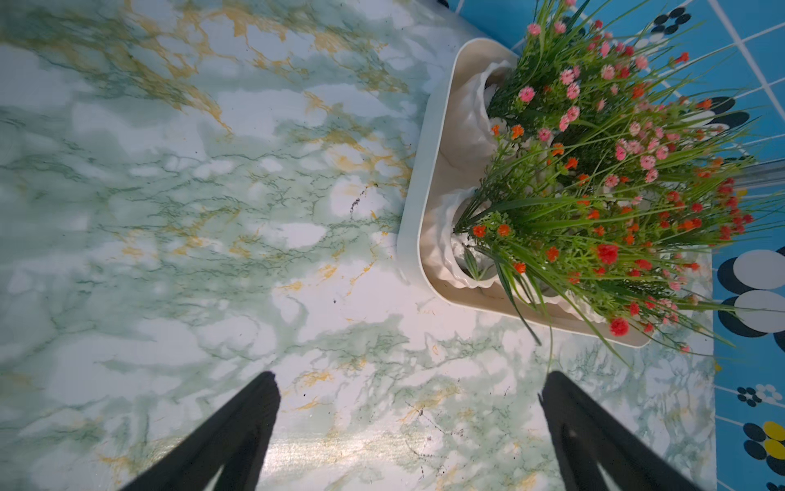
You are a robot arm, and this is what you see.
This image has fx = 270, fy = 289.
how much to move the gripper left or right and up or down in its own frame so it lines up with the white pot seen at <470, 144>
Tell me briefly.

It's 68 mm to the right and 34 mm up.

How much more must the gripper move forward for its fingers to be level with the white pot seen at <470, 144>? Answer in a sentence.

Ignoring sideways offset, the white pot seen at <470, 144> is ahead of the fingertips along the gripper's axis by 233 mm.

